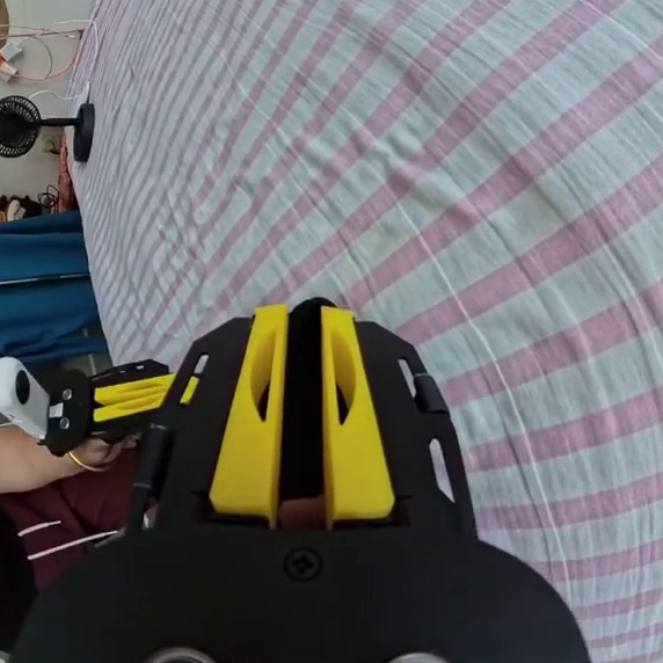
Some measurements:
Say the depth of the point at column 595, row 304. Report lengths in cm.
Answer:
10.6cm
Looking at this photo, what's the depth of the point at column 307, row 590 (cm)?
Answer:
4.3cm
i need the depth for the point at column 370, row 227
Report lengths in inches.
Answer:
7.1in
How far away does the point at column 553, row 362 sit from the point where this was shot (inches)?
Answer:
4.8in
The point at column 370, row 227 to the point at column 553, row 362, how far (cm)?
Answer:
12.0cm
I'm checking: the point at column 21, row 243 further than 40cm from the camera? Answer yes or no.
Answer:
yes
